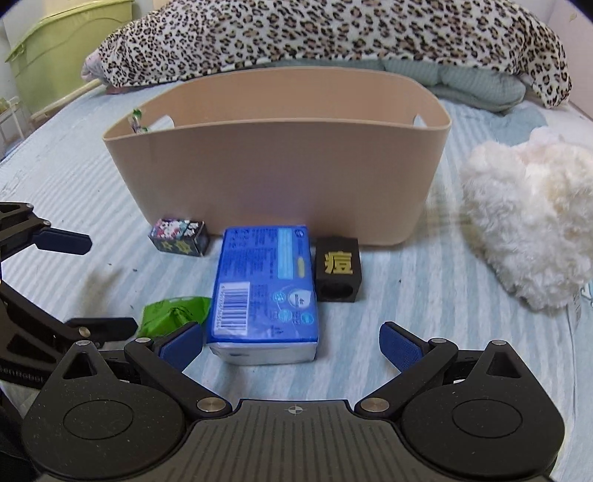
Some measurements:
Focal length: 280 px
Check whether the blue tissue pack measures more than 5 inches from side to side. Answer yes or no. No.
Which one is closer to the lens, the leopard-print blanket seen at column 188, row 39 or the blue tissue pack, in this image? The blue tissue pack.
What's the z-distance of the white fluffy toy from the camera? 6 inches.
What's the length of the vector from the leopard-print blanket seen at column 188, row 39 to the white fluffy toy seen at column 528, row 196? 33 inches.
